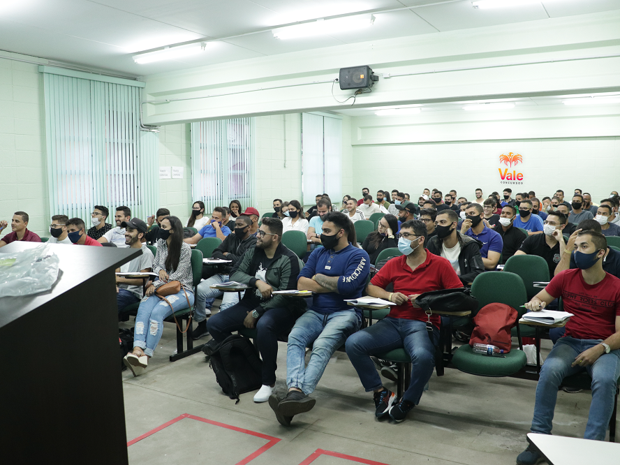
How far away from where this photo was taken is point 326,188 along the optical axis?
15.3 m

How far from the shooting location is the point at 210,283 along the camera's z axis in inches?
214

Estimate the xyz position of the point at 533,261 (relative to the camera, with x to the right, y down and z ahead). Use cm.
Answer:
(199, 26, 462)

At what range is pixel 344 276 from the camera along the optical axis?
3.85 metres

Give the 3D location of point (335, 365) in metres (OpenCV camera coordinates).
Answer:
(0.23, 1.19, 4.57)

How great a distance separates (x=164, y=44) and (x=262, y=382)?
538 centimetres

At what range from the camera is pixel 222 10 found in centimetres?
583

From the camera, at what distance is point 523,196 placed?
1306 cm

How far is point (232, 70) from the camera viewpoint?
8.37m

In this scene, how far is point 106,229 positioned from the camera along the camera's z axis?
7.17m

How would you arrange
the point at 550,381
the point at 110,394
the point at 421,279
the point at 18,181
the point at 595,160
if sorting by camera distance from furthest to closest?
the point at 595,160
the point at 18,181
the point at 421,279
the point at 550,381
the point at 110,394

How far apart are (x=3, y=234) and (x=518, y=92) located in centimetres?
714

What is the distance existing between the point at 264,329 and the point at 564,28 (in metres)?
5.10

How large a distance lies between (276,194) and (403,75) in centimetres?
637

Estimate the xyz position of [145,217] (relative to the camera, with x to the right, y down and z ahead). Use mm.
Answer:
(-3033, -276, 9354)

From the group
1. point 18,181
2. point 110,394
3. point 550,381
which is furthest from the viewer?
point 18,181

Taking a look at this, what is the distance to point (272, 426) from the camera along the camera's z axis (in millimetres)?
3379

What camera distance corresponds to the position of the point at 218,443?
10.3 ft

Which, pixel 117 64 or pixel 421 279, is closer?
pixel 421 279

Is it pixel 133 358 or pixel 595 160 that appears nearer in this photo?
pixel 133 358

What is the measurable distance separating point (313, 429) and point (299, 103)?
5.58 m

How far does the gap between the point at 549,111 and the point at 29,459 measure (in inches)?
599

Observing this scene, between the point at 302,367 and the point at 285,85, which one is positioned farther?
the point at 285,85
